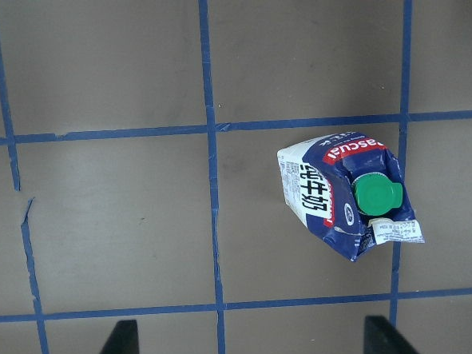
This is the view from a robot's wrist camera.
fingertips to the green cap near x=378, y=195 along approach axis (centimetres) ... 12
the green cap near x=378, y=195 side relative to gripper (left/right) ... right
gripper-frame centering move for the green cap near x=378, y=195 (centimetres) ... right: 10 / up: 4
